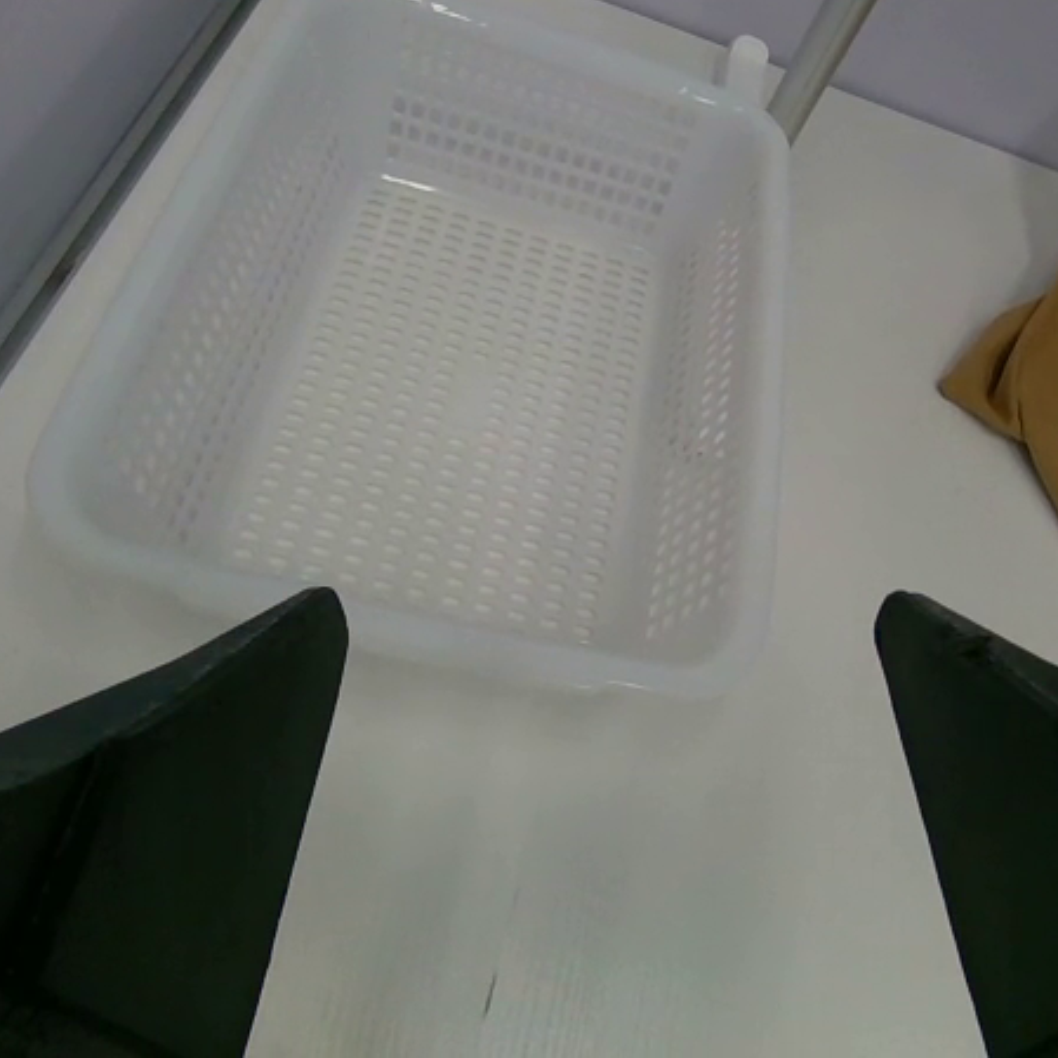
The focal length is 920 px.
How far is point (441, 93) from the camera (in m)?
0.496
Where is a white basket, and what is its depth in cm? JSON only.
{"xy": [434, 352], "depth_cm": 48.7}
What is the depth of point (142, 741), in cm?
8.8
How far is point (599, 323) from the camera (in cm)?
52.7
